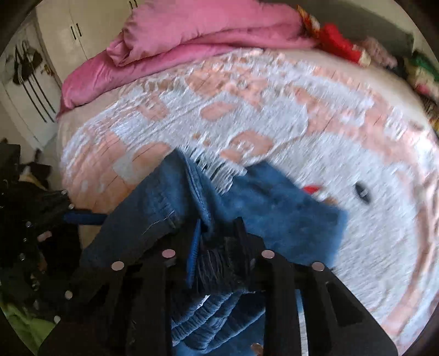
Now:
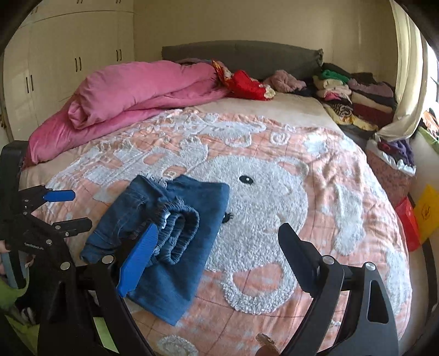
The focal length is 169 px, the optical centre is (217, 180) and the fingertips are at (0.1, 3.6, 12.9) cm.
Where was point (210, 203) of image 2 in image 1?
[312, 252]
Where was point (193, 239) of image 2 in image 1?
[256, 322]
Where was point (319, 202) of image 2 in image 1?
[422, 267]
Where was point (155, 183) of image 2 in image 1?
[204, 178]
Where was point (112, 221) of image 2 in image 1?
[114, 235]
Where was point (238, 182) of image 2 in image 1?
[353, 196]
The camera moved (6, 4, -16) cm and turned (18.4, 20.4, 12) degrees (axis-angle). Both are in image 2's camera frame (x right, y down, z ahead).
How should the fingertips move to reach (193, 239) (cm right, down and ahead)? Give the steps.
Same point in image 1: (256, 322)
Lens distortion: too large to triangulate
Estimated depth ~ 22.1 cm
Right of the camera ~ -3.4 cm
Down from the camera ~ 8.2 cm
From the fingertips = (right, down, depth) - fingertips = (-3.4, 8.2, 22.1) - (0.1, 3.6, 12.9) = (-3.5, 4.6, 9.2) cm
Between the fingers? no
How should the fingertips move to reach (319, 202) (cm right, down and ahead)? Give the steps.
Same point in image 1: (422, 267)
Lens distortion: too large to triangulate
Estimated depth ~ 27.9 cm
Right of the camera ~ 19.4 cm
Down from the camera ~ 4.3 cm
From the fingertips = (right, down, depth) - fingertips = (19.4, 4.3, 27.9) - (0.1, 3.6, 12.9) = (19.3, 0.7, 15.0) cm
Between the fingers? no
